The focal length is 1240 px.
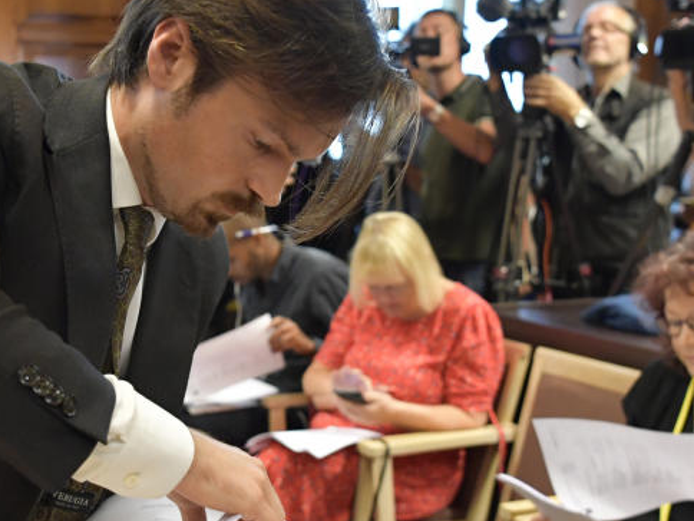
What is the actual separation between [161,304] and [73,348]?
0.23 meters

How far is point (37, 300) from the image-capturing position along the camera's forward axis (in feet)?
3.16

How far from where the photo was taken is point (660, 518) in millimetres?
2089

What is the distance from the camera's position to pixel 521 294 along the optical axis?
11.9 ft

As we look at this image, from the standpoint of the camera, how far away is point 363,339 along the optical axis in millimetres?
3115

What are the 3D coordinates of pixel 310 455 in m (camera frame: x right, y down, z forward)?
(-0.09, 0.46, 2.90)

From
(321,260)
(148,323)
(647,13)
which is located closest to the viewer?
(148,323)

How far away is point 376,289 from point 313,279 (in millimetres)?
480

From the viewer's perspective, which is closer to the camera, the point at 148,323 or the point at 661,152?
the point at 148,323

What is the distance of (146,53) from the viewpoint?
0.99m

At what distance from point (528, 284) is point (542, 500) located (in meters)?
1.74

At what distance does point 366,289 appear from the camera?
10.0 ft

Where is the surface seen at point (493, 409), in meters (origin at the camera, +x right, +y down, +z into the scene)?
(0.36, 0.37, 3.04)

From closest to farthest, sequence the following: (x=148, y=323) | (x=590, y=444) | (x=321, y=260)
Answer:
(x=148, y=323) → (x=590, y=444) → (x=321, y=260)

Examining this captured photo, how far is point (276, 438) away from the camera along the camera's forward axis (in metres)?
2.89

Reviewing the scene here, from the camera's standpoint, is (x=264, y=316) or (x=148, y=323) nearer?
(x=148, y=323)

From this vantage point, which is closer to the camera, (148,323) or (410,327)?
(148,323)

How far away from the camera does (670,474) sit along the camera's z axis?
188 cm

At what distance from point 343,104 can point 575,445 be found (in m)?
1.19

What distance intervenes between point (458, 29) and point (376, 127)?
9.78 ft

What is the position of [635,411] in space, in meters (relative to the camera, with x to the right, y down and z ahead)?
(0.54, 0.28, 2.29)

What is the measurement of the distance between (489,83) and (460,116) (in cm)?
13

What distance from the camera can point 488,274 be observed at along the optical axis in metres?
3.79
